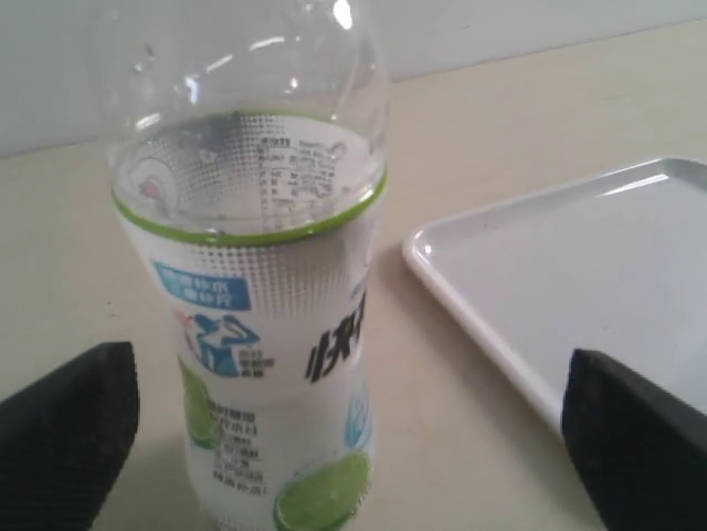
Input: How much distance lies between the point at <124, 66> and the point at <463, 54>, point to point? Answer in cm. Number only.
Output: 34.5
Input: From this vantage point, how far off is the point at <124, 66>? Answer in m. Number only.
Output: 0.421
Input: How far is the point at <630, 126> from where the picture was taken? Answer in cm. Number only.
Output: 49.3
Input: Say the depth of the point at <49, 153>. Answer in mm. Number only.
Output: 443
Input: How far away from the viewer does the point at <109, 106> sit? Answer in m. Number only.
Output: 0.440
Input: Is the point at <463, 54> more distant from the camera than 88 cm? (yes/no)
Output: no
